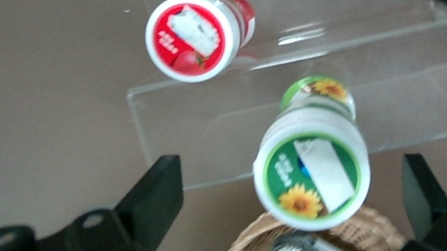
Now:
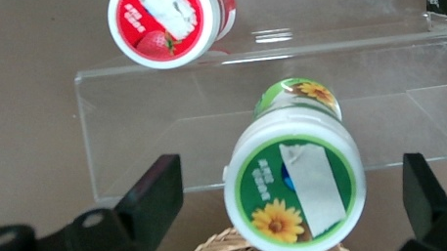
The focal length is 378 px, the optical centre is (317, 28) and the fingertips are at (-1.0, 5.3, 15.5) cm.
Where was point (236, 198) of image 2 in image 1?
[264, 186]
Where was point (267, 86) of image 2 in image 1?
[289, 84]
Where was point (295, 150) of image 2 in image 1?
[307, 145]
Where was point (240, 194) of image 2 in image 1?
[267, 183]
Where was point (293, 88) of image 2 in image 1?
[308, 87]
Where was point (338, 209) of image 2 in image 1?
[348, 189]
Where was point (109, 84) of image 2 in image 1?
[154, 97]
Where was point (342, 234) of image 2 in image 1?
[354, 209]
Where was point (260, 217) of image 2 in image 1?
[285, 199]
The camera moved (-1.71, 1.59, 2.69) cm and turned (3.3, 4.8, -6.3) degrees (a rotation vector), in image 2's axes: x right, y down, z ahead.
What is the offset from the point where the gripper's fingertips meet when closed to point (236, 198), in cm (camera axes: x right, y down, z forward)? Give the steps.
Same point in image 1: (264, 186)
Lens distortion: small
Without the rotation = (264, 186) rotated by (-3.3, -4.8, 6.3) degrees = (210, 206)
Disparity in x = 210 − 236 = -26 px
Pixels from centre = 210 − 317 = -107 px
Depth = (focal length × move right − pixels from centre × move ahead) ÷ disparity = (378 × (-1.71) − (-107) × 2.69) ÷ (-26) = (-646.38 − (-287.83)) ÷ (-26) = -358.55 ÷ (-26) = 13.8 cm
Right of the camera = (x − centre x) × depth ÷ focal length = (236 − 317) × 13.8 ÷ 378 = -3.0 cm
Down from the camera = (y − centre y) × depth ÷ focal length = (198 − 28) × 13.8 ÷ 378 = 6.2 cm
From the fingertips = (right, down, depth) − fingertips = (-3.0, 6.2, 13.8) − (-1.0, 5.3, 15.5) = (-2.0, 0.9, -1.7) cm
Would closing now pinch that exact spot? maybe
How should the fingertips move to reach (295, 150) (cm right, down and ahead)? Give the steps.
Same point in image 1: (307, 145)
Lens distortion: small
Without the rotation = (307, 145) rotated by (-3.3, -4.8, 6.3) degrees = (260, 167)
Disparity in x = 260 − 295 = -35 px
Pixels from centre = 260 − 317 = -57 px
Depth = (focal length × move right − pixels from centre × move ahead) ÷ disparity = (378 × (-1.71) − (-57) × 2.69) ÷ (-35) = (-646.38 − (-153.33)) ÷ (-35) = -493.05 ÷ (-35) = 14.1 cm
Right of the camera = (x − centre x) × depth ÷ focal length = (295 − 317) × 14.1 ÷ 378 = -0.8 cm
Down from the camera = (y − centre y) × depth ÷ focal length = (150 − 28) × 14.1 ÷ 378 = 4.6 cm
From the fingertips = (right, down, depth) − fingertips = (-0.8, 4.6, 14.1) − (-1.0, 5.3, 15.5) = (0.2, -0.7, -1.4) cm
Would closing now pinch that exact spot? yes
